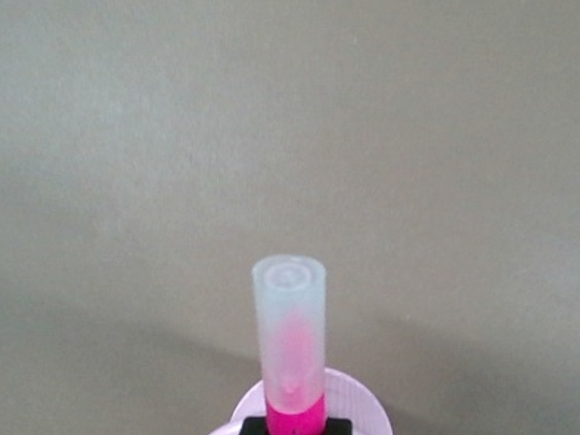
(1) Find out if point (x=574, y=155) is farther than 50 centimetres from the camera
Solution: No
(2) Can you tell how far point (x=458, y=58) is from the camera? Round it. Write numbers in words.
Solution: Twenty-eight centimetres
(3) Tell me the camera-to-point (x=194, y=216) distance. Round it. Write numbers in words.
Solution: Twenty-eight centimetres
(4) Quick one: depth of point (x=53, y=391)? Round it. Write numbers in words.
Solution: Twenty-nine centimetres
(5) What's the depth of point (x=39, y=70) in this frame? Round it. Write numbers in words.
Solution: Twenty-nine centimetres
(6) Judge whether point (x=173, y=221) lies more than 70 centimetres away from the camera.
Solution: No
